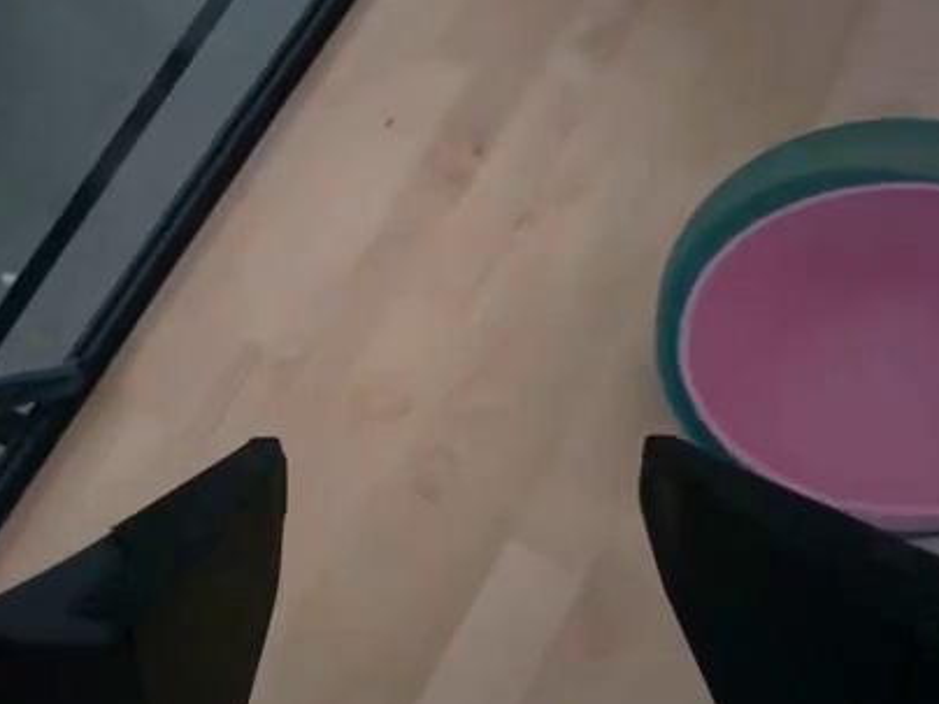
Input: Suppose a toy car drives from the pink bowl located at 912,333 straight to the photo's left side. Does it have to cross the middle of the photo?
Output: Yes.
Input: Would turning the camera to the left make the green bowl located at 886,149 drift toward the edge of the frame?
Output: Yes.
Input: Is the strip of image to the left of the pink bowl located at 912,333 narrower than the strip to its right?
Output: No.
